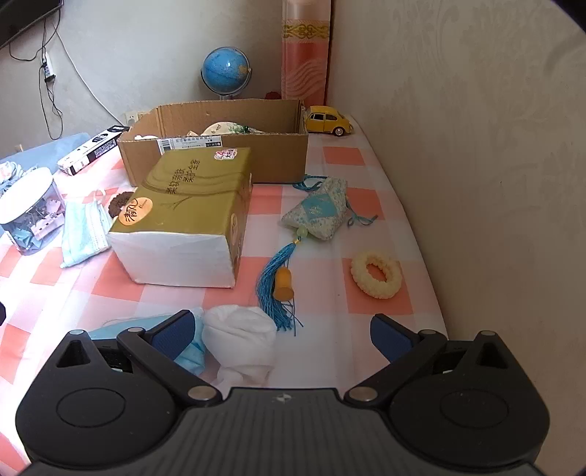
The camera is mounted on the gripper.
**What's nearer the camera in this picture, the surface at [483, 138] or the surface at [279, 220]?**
The surface at [483, 138] sits closer.

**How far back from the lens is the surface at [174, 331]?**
I'd say 0.108 metres.

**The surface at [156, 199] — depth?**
Somewhere near 0.192 metres.

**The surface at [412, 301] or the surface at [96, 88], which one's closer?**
Looks like the surface at [412, 301].

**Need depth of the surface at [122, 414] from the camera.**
I'd estimate 0.043 metres.

